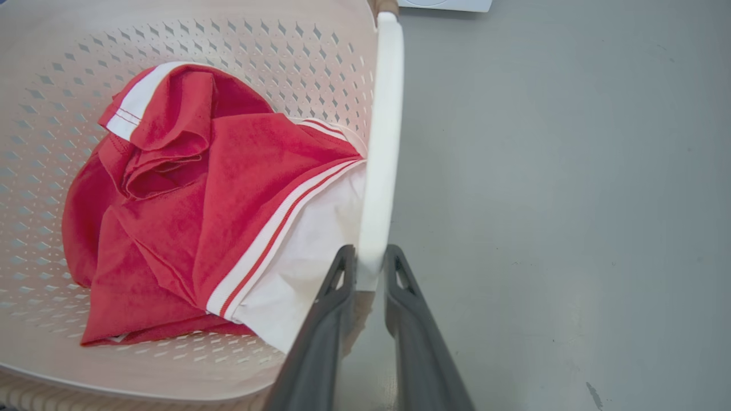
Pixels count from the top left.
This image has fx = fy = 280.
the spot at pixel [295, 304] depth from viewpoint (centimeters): 16.0
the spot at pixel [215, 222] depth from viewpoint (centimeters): 16.8
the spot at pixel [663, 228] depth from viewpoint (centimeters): 20.8
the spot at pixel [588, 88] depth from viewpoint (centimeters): 23.7
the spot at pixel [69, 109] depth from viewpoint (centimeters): 20.4
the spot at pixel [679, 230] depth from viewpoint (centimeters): 20.6
